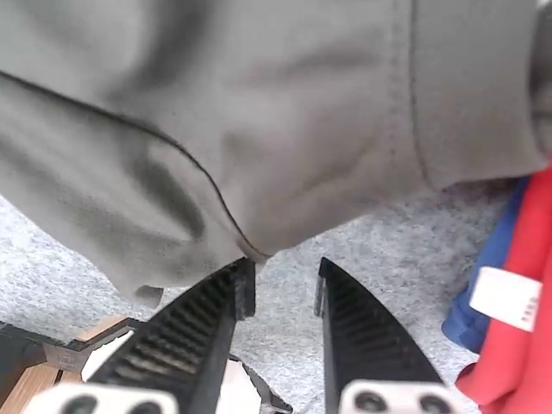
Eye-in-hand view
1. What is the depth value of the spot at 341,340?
around 9.4 centimeters
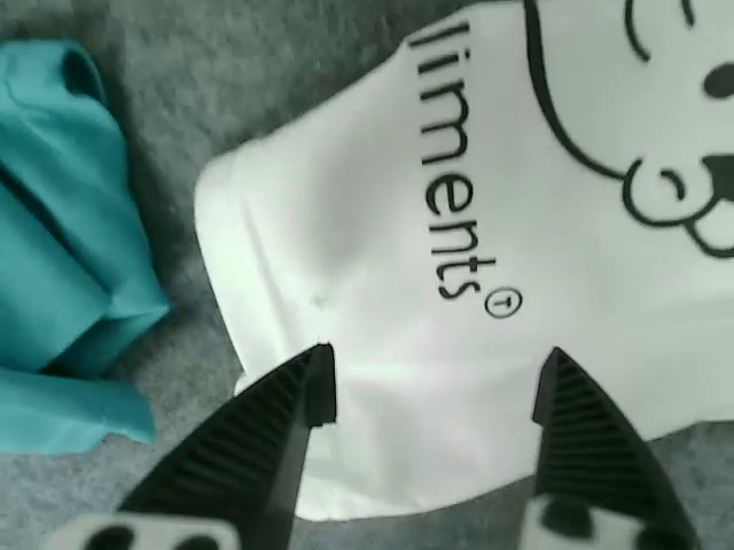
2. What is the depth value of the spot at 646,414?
around 19.1 centimeters
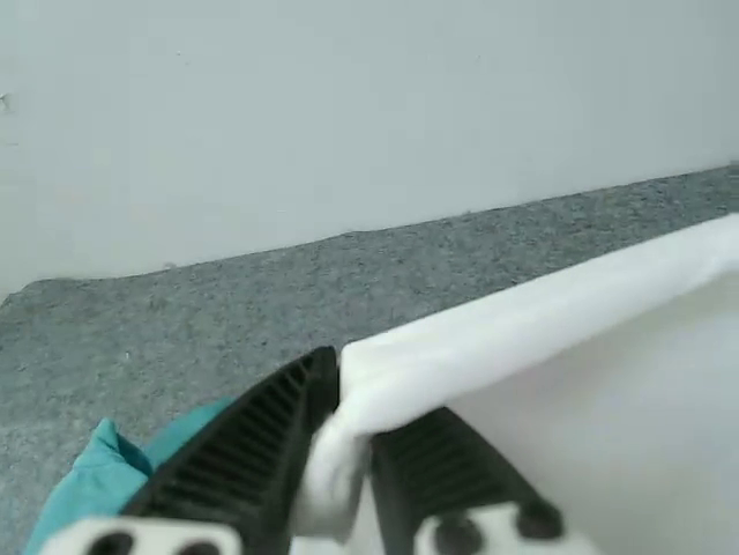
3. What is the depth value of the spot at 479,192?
around 45.0 centimeters
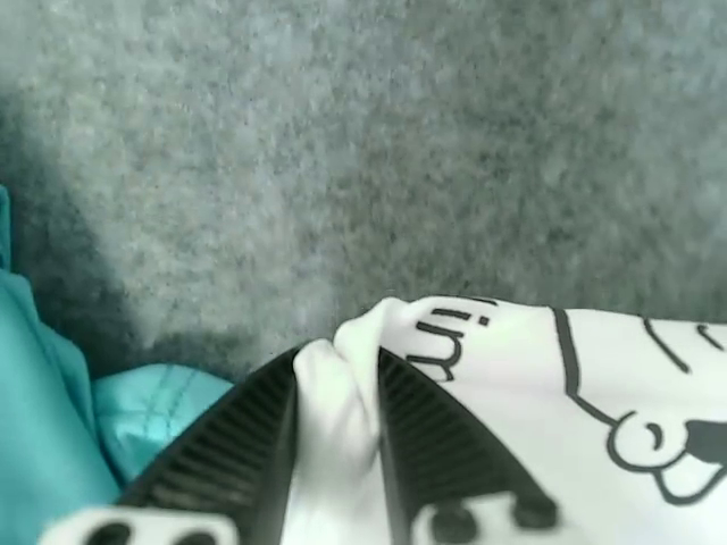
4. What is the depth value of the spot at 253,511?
around 8.0 centimeters
